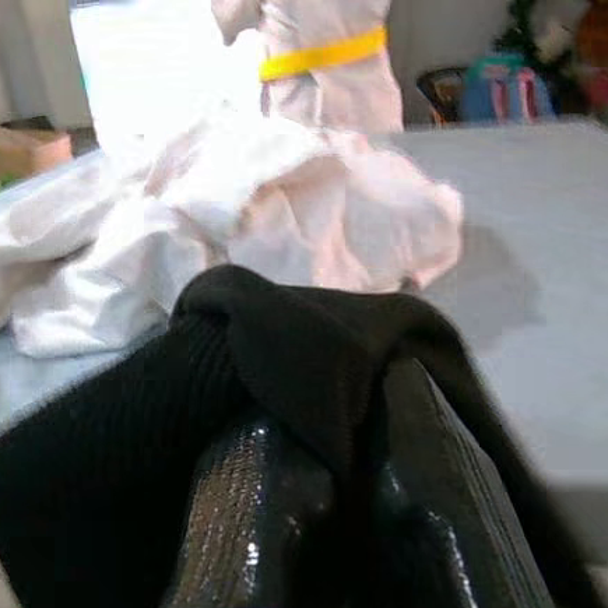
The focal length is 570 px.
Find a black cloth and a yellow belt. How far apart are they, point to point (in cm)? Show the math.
Black cloth: at (77, 496), depth: about 7.1 cm
Yellow belt: at (292, 63), depth: about 108.8 cm
Gap in the image plane: about 53.1 cm
Depth gap = 108.8 - 7.1 = 101.7 cm
Distance = sqrt(gap in the image plane^2 + depth gap^2) = sqrt(53.1^2 + 101.7^2) = 114.7 cm
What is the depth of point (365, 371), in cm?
7.0
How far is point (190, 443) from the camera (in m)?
0.068
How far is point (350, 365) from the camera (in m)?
0.069
